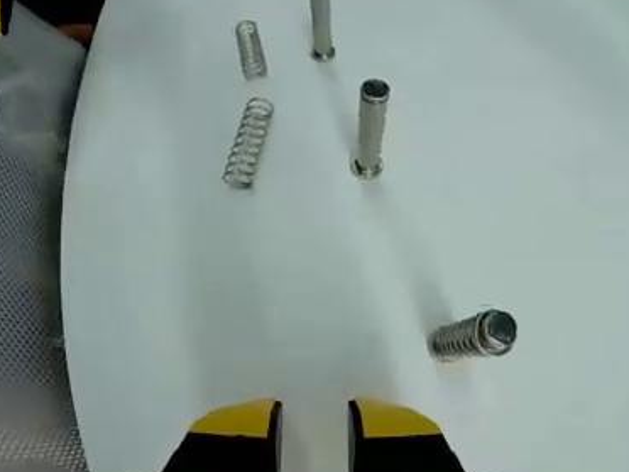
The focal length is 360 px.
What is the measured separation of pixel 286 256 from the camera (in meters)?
0.168

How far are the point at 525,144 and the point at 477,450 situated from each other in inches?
6.77

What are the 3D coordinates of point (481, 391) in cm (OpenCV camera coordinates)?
(7.6, 6.9, 13.8)

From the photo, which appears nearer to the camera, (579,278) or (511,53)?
(579,278)

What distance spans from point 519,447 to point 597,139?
0.208 metres

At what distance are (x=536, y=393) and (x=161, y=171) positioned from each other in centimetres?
23.1

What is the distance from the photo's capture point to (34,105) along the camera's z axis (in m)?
0.205

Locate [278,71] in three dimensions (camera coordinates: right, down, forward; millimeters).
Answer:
(-23, -107, 216)

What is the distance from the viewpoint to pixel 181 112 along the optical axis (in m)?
0.207

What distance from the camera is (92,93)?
0.226m

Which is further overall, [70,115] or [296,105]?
[70,115]

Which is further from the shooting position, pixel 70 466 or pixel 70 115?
pixel 70 115

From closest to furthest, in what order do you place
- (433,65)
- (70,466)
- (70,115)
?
(70,466), (433,65), (70,115)

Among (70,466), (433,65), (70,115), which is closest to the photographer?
(70,466)

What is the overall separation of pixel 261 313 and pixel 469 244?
0.105m

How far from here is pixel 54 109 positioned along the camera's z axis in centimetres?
22.2

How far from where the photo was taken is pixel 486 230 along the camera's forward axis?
167 millimetres

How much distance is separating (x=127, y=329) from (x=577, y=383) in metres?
0.230

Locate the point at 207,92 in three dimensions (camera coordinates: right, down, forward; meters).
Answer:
(-0.069, -0.094, 0.213)

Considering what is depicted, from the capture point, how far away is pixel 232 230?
17.4cm

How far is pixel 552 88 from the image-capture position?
0.679ft

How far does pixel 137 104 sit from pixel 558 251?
0.277 meters

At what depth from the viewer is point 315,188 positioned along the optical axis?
180mm
